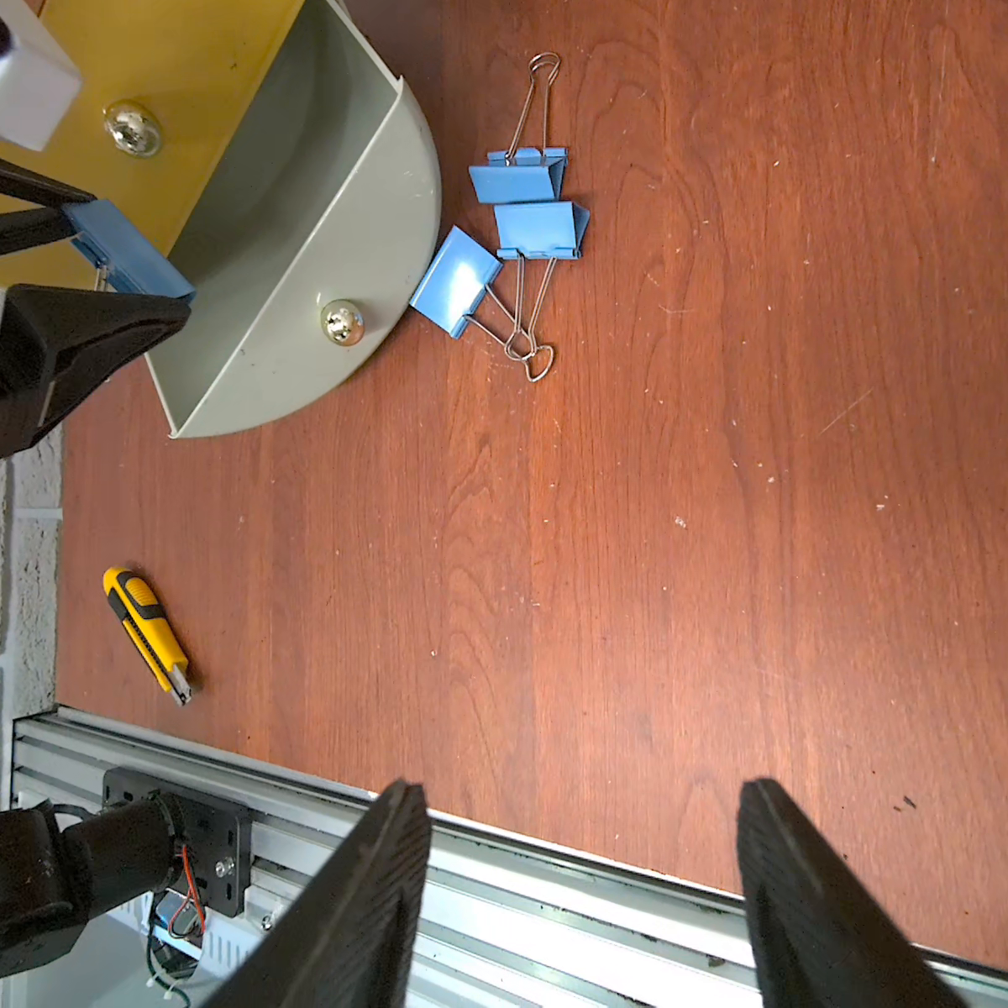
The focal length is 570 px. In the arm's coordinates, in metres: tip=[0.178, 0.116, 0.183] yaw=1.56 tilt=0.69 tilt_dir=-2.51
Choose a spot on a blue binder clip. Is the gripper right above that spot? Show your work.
Blue binder clip: pixel (524, 173)
Spot straight below the gripper: (767, 646)
Offset right in the image ≈ -0.119 m
Offset up in the image ≈ 0.227 m
Image right, in the arm's axes = (cos(yaw), sin(yaw)) = (cos(1.56), sin(1.56)) = (0.011, 1.000)
Image up, in the arm's axes = (-sin(yaw), cos(yaw)) = (-1.000, 0.011)
Move = offset right × image right + offset up × image up = -0.119 × (0.011, 1.000) + 0.227 × (-1.000, 0.011) = (-0.228, -0.117) m
Target = tip + move = (0.178, 0.116) + (-0.228, -0.117) = (-0.050, -0.001) m
Distance to move = √((-0.228)² + (-0.117)²) = 0.256 m
Lined up (within 0.02 m)? 0.256 ≥ 0.02, so no
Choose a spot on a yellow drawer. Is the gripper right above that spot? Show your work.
Yellow drawer: pixel (183, 57)
Spot straight below the gripper: (767, 646)
Offset right in the image ≈ -0.242 m
Offset up in the image ≈ 0.252 m
Image right, in the arm's axes = (cos(yaw), sin(yaw)) = (cos(1.56), sin(1.56)) = (0.011, 1.000)
Image up, in the arm's axes = (-sin(yaw), cos(yaw)) = (-1.000, 0.011)
Move = offset right × image right + offset up × image up = -0.242 × (0.011, 1.000) + 0.252 × (-1.000, 0.011) = (-0.255, -0.239) m
Target = tip + move = (0.178, 0.116) + (-0.255, -0.239) = (-0.077, -0.123) m
Distance to move = √((-0.255)² + (-0.239)²) = 0.349 m
Lined up (within 0.02 m)? 0.349 ≥ 0.02, so no
